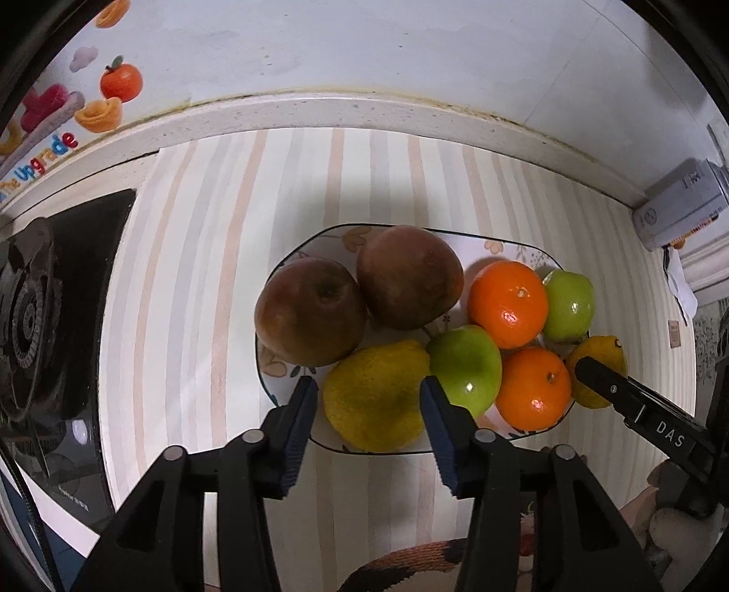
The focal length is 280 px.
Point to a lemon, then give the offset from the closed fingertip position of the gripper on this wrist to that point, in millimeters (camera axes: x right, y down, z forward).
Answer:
[374, 410], offset (4, 14, -1)

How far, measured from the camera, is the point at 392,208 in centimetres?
23.6

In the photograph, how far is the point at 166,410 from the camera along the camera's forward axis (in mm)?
176

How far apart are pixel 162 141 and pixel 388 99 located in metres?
0.263

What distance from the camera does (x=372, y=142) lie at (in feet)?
0.828

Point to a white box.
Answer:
(684,205)

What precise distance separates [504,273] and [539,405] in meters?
0.094

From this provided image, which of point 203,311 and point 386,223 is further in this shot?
point 386,223

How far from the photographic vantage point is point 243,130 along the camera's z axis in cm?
23.8

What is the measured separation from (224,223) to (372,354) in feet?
0.583

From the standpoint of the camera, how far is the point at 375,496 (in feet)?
0.593

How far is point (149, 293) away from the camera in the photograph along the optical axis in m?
0.195

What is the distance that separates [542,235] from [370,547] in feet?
1.129

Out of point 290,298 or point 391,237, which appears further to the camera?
point 391,237

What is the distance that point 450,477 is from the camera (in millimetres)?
66

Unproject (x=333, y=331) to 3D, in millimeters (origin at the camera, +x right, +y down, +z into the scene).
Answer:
(-17, 11, 142)

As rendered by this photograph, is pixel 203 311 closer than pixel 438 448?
No

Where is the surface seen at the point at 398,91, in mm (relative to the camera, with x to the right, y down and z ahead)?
(32, -219, 216)

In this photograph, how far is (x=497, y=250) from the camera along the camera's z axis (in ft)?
0.695

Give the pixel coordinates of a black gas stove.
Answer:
(28, 319)

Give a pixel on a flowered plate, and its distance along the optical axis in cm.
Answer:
(460, 242), 20.7 cm
